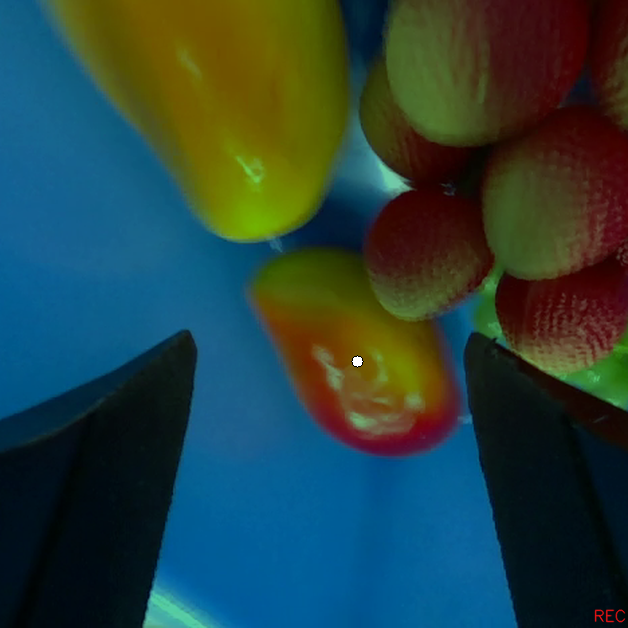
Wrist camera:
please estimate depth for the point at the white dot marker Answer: 174 mm.
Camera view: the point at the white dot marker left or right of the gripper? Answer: Right.
